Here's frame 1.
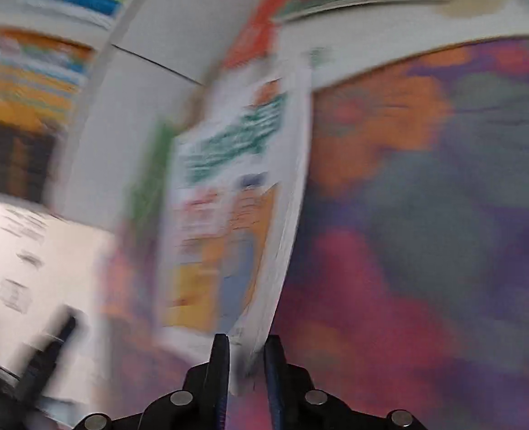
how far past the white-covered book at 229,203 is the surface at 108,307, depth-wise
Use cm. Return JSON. {"value_cm": 18.4}
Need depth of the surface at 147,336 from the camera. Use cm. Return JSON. {"value_cm": 25.6}
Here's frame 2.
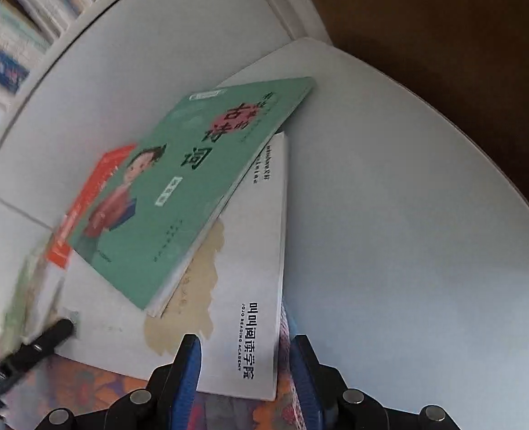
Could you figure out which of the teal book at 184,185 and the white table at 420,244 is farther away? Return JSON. {"value": "teal book"}
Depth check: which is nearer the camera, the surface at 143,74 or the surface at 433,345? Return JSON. {"value": "surface at 433,345"}
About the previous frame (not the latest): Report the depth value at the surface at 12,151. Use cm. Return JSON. {"value_cm": 43.6}
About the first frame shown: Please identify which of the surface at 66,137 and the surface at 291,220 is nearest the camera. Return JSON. {"value": "surface at 291,220"}
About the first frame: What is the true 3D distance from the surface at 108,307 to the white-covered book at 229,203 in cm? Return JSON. {"value_cm": 32.4}
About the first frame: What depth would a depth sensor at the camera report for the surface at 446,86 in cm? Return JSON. {"value_cm": 11.9}
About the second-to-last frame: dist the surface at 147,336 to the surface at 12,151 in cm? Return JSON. {"value_cm": 56.3}
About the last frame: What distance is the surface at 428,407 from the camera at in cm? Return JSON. {"value_cm": 5.8}
